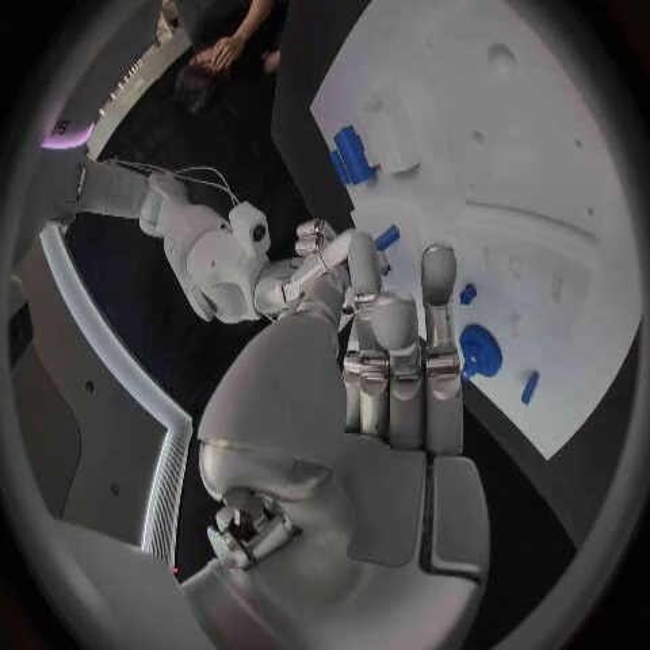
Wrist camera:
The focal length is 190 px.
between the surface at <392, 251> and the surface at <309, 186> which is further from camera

surface at <309, 186>

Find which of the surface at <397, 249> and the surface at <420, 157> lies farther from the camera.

surface at <397, 249>

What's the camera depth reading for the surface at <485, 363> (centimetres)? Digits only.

16.6

